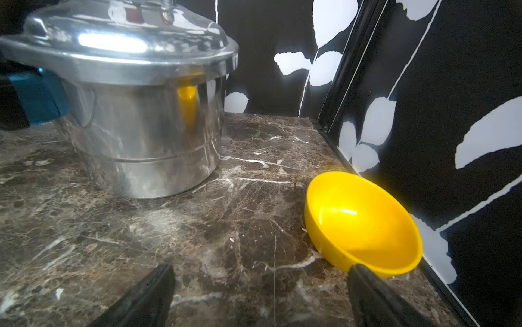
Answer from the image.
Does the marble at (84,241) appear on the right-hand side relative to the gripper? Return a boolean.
False
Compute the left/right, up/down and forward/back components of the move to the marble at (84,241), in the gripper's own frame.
174 millimetres left, 55 millimetres down, 67 millimetres forward
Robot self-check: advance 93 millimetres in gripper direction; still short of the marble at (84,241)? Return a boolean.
False
